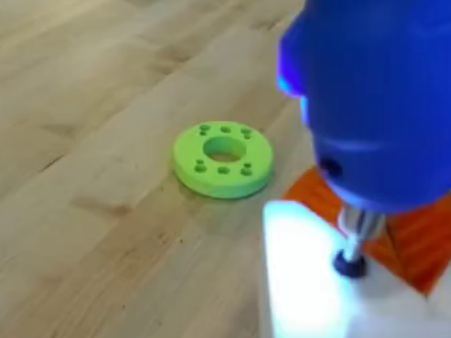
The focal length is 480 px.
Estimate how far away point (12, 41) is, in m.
0.576
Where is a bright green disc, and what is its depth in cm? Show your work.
Pixel: (221, 151)
Endpoints: (173, 159), (272, 159)
Apparent size = 272 - 173 = 99 px
Actual size ≈ 8.4 cm
Depth = focal length * actual size / apparent size = 480 * 8.4 / 99 = 40.7 cm
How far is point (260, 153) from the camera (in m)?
0.423
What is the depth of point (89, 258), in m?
0.343
